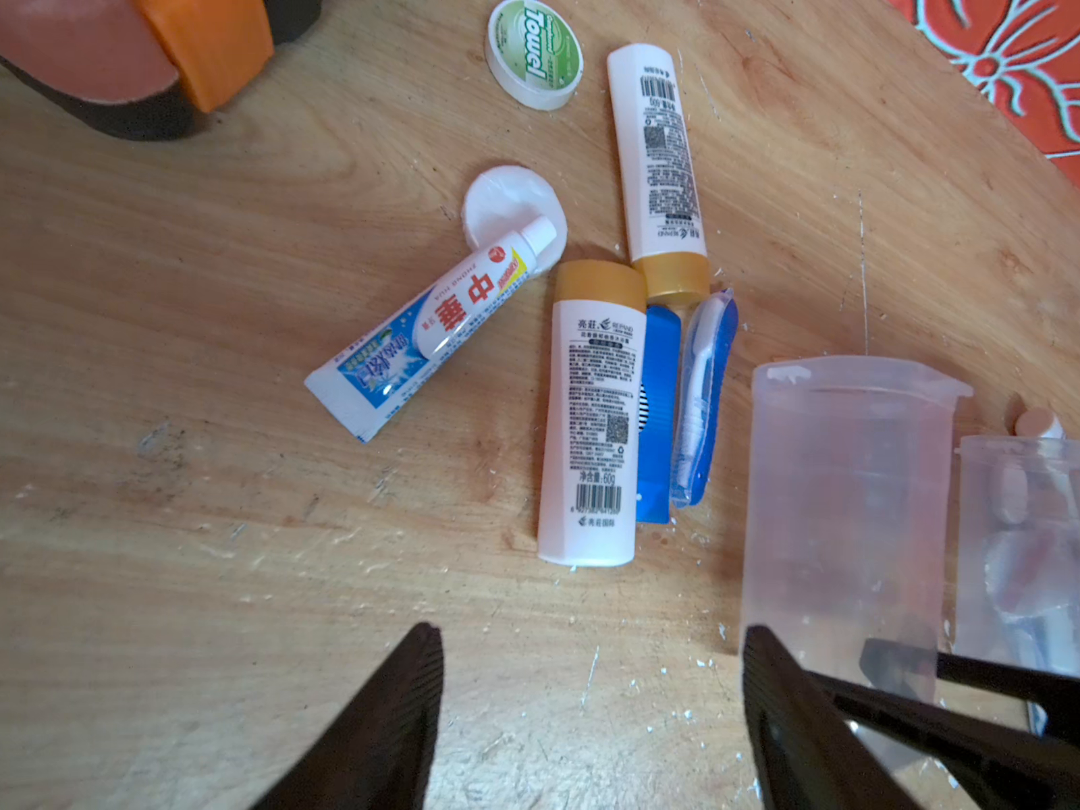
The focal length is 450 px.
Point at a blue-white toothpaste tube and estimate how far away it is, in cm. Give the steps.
Pixel: (366, 383)
Opposite edges: (332, 414), (515, 231)
Apparent span = √((515 − 332)² + (414 − 231)²) = 259 px
Actual span ≈ 9.2 cm
Distance = focal length × actual span ÷ apparent span = 450 × 9.2 ÷ 259 = 16.0 cm
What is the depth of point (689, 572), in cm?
22.0
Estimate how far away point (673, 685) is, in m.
0.208
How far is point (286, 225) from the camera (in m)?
0.165
